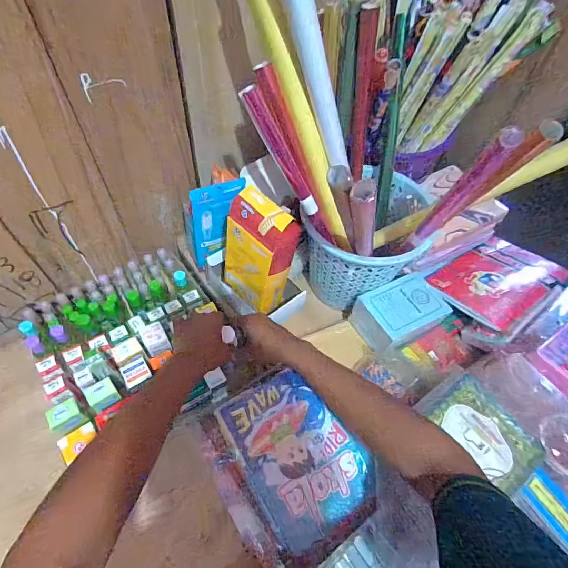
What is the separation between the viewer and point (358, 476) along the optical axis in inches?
19.11

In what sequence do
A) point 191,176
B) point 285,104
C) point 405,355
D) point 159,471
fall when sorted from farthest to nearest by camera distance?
point 191,176 > point 405,355 > point 159,471 > point 285,104

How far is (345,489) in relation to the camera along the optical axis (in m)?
0.479

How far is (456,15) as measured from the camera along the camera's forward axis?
0.527 metres

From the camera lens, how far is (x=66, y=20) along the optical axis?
46.7 centimetres

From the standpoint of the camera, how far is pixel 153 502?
1.811ft

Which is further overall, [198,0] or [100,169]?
[100,169]

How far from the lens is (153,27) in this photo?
0.532 meters

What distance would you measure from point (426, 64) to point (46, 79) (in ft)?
1.806

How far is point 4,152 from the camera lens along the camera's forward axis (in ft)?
1.689

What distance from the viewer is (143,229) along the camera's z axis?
764 mm

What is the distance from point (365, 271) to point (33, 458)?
69.6 centimetres

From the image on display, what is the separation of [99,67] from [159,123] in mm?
127

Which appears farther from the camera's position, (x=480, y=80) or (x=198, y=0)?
(x=480, y=80)

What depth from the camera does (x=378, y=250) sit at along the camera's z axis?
721mm

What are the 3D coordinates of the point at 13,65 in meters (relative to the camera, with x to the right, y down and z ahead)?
(-0.354, -0.284, 0.461)

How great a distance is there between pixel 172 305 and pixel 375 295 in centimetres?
38.0

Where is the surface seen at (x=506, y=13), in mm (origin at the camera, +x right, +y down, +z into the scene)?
(322, -391, 560)

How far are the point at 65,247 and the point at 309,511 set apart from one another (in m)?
0.635

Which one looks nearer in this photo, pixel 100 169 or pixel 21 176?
pixel 21 176

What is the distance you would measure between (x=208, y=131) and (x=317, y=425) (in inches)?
22.55

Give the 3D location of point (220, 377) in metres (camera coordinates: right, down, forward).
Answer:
(-0.107, 0.156, 0.576)

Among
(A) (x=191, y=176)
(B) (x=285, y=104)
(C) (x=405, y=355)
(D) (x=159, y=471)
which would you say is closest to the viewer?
(B) (x=285, y=104)
